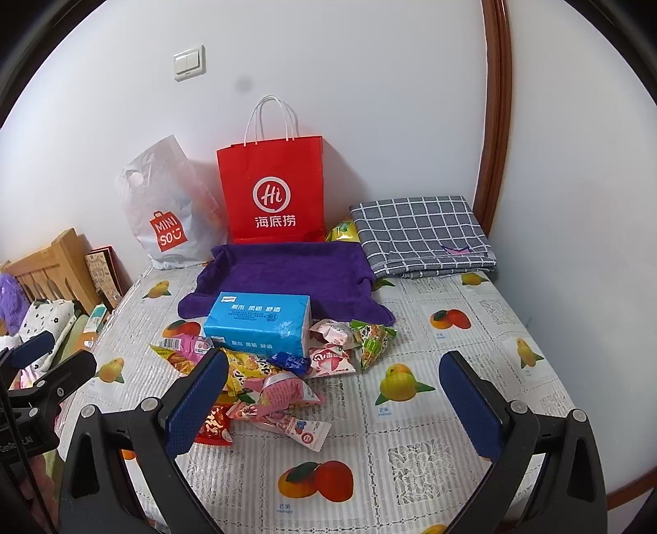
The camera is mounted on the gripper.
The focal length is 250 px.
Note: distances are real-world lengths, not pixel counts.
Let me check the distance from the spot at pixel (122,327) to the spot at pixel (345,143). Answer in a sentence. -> The direct distance between the spot at pixel (122,327) and the spot at pixel (345,143) works out to 0.663 m.
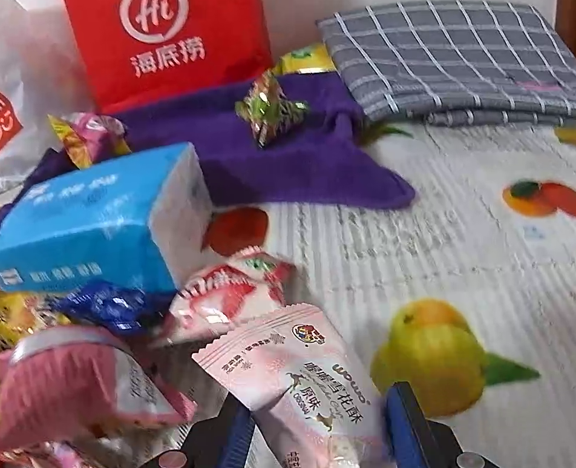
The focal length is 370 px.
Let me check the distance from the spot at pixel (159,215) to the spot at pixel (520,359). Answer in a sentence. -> The direct distance between the spot at pixel (159,215) and the spot at pixel (520,359) works out to 0.192 m.
